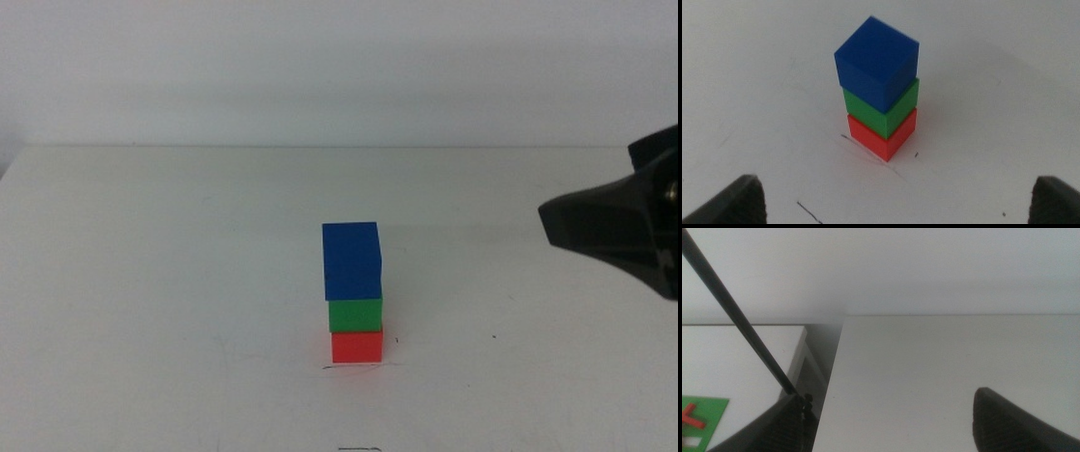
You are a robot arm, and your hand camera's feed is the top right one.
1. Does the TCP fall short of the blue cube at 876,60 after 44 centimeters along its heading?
No
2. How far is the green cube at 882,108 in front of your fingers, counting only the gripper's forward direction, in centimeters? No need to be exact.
Around 24 centimeters forward.
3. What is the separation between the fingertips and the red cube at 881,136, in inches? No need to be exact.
That's about 12 inches.
